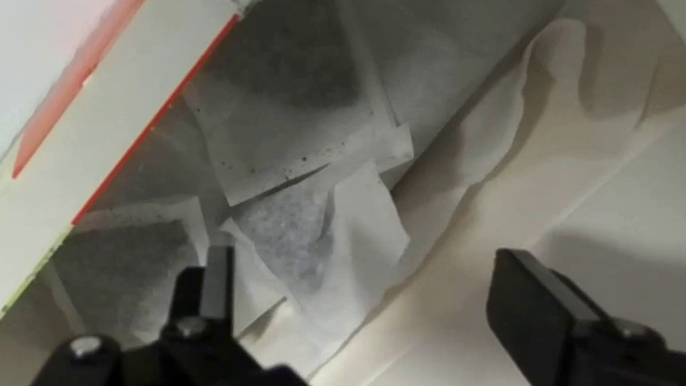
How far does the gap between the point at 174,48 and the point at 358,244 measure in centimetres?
13.2

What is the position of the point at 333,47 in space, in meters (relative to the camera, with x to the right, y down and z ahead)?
(-0.004, -0.059, 0.281)

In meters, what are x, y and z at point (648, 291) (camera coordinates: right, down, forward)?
(0.095, 0.031, 0.229)

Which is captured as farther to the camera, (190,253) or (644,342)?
(190,253)

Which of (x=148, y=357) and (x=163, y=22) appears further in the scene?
(x=163, y=22)

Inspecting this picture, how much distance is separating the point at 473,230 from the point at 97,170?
0.14 m

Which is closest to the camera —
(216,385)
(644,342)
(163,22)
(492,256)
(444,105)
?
(216,385)

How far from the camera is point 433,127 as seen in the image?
302 mm

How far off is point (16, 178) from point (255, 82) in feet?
0.42

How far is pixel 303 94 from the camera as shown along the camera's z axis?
0.28 meters

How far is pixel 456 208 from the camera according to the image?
267mm

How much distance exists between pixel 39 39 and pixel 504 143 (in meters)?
0.18

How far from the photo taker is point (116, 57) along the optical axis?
0.16 m

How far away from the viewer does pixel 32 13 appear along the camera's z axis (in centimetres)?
25.5

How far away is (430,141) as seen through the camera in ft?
1.00

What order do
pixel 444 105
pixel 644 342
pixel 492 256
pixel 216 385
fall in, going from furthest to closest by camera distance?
1. pixel 444 105
2. pixel 492 256
3. pixel 644 342
4. pixel 216 385

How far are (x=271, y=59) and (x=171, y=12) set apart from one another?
0.391 ft

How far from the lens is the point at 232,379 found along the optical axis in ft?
0.33

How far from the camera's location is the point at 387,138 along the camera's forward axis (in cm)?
29.0

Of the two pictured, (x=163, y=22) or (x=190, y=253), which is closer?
(x=163, y=22)

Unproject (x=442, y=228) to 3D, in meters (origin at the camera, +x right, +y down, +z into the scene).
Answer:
(0.037, 0.014, 0.268)

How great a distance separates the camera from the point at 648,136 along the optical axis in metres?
0.21

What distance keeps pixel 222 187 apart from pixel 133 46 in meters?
0.13
